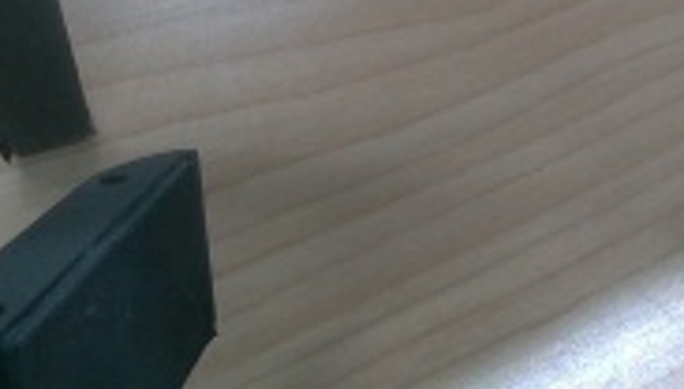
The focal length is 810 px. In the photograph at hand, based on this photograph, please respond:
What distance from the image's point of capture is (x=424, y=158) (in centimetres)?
14.3

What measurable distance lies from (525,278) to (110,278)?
73mm

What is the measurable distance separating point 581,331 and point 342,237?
4.1cm

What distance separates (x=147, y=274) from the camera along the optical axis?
84 millimetres

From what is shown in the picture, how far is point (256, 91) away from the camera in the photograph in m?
0.150

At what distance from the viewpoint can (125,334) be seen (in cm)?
8.0

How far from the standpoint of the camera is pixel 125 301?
0.261ft

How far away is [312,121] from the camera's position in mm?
147

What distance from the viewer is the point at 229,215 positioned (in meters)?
0.135

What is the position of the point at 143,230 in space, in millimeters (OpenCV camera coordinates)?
(-18, 3, 82)

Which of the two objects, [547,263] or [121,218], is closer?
[121,218]

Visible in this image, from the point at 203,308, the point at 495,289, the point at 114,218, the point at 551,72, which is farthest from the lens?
the point at 551,72

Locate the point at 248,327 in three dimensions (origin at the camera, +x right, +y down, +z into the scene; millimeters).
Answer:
(-13, 19, 123)

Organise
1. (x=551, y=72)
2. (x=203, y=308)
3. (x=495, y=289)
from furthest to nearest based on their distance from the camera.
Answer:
(x=551, y=72) → (x=495, y=289) → (x=203, y=308)

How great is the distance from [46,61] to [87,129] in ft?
0.063

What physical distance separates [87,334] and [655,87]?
123 mm

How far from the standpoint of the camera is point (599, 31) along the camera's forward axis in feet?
0.539

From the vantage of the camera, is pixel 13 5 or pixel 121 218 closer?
pixel 121 218

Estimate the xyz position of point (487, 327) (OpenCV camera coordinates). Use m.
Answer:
(0.023, 0.020, 0.124)

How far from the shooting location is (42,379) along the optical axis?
6.7 cm

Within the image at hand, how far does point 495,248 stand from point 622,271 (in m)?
0.022

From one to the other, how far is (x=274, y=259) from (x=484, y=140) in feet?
0.144

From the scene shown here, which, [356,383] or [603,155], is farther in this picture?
[603,155]
